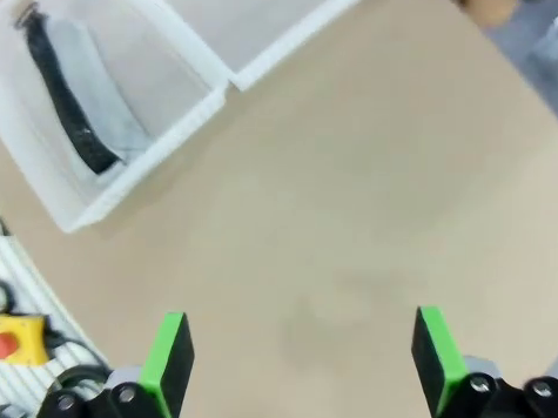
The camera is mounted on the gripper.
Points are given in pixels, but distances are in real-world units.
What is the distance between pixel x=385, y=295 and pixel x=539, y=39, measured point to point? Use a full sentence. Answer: The distance separating pixel x=385, y=295 and pixel x=539, y=39 is roughly 1522 mm.
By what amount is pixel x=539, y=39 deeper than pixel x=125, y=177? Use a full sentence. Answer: The distance from the camera to pixel x=539, y=39 minus the distance to pixel x=125, y=177 comes out to 1002 mm.
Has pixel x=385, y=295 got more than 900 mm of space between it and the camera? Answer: No
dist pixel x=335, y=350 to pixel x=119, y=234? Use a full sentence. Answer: The distance separating pixel x=335, y=350 and pixel x=119, y=234 is roughly 268 mm.
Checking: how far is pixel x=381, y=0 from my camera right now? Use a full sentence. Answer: Along the camera's viewing axis, pixel x=381, y=0 is 460 mm out.
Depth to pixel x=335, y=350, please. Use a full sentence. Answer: The depth of pixel x=335, y=350 is 442 mm.
